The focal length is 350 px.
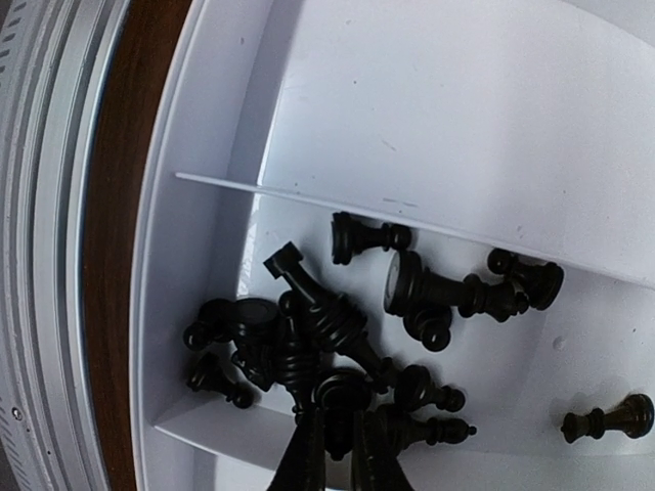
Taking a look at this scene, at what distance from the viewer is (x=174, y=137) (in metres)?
0.08

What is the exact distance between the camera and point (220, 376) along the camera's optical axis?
0.11 meters

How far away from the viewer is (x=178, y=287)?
9.7cm

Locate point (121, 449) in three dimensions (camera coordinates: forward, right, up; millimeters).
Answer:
(139, -113, -111)

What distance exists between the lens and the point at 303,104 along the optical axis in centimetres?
10.8

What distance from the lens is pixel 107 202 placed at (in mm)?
126

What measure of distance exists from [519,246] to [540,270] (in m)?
0.01

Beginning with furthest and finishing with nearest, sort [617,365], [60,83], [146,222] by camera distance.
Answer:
[60,83] > [617,365] > [146,222]

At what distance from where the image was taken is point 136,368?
8.4 cm

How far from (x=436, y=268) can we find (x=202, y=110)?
0.09 metres

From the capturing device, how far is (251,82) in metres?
0.11

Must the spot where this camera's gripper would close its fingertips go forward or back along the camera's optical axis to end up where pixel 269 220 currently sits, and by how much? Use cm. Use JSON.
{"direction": "forward", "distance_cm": 2.1}

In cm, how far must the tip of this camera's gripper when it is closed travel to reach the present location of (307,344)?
2.8

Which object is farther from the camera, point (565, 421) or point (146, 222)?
point (565, 421)

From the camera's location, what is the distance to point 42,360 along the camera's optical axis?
5.52 inches

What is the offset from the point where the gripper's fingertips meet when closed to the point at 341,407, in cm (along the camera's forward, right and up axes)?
(1.3, 0.1, 0.1)

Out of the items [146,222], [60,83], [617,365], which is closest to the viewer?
[146,222]

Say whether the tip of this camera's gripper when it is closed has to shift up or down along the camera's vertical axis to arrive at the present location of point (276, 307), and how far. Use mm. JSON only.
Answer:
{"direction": "up", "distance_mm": 34}

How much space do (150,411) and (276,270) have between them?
0.202 feet

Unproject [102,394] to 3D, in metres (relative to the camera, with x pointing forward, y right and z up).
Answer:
(0.136, -0.115, -0.076)

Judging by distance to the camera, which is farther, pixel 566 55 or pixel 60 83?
pixel 60 83

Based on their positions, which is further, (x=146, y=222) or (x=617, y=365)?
(x=617, y=365)

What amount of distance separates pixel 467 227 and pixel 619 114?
0.08m

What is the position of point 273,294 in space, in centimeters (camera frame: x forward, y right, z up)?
(11.4, -2.0, -1.7)

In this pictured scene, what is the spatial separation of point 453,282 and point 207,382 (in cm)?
8.7

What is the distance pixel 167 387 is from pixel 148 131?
0.10 m

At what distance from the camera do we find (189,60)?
7.5cm
